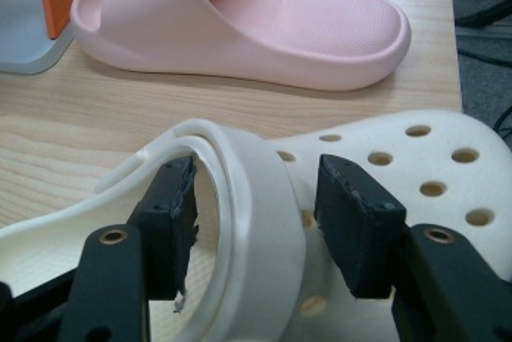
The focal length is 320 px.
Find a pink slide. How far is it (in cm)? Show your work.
Position in the image: (321, 39)
Endpoints: (77, 39), (409, 39)
Span in the image = 409 - 77 = 332 px
Actual span ≈ 24.5 cm
Depth = focal length · actual span / span in the image = 320 · 24.5 / 332 = 23.6 cm
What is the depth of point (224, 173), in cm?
9.2
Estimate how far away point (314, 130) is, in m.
0.21
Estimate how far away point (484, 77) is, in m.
1.02
